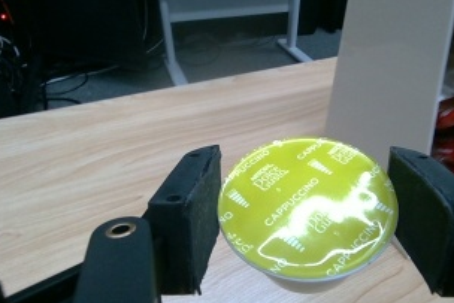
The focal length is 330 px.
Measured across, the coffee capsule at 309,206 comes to 1.9 inches.
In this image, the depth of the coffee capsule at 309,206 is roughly 3.3 inches.
